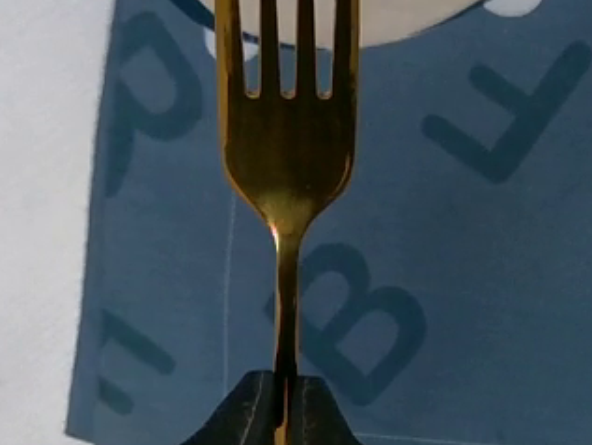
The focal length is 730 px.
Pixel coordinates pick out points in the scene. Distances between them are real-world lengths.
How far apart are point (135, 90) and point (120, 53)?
1.5cm

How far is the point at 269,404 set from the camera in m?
0.120

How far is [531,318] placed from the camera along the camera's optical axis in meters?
0.271

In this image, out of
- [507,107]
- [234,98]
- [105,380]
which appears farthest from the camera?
[105,380]

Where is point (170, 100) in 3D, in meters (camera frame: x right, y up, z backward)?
(-0.047, 0.045, -0.280)

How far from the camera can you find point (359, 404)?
10.97 inches

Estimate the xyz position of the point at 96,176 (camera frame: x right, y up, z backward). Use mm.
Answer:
(-77, 17, -285)

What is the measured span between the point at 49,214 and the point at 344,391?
0.440 ft

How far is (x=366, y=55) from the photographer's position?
272mm

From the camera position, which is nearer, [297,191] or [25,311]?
[297,191]

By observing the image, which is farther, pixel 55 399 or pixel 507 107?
pixel 55 399

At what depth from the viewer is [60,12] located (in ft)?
0.933

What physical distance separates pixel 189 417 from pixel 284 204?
177 millimetres

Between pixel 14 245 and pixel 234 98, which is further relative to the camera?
pixel 14 245

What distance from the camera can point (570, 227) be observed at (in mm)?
268

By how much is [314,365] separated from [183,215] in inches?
3.00

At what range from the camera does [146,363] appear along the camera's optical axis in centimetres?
28.6

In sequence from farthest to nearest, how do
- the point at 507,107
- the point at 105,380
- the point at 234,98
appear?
the point at 105,380, the point at 507,107, the point at 234,98

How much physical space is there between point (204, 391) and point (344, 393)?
5.5cm

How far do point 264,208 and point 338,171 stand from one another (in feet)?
0.049

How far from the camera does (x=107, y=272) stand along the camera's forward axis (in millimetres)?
286

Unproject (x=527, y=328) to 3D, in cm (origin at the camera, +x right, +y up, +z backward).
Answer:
(8.8, -4.0, -27.1)

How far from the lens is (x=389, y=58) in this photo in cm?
27.2
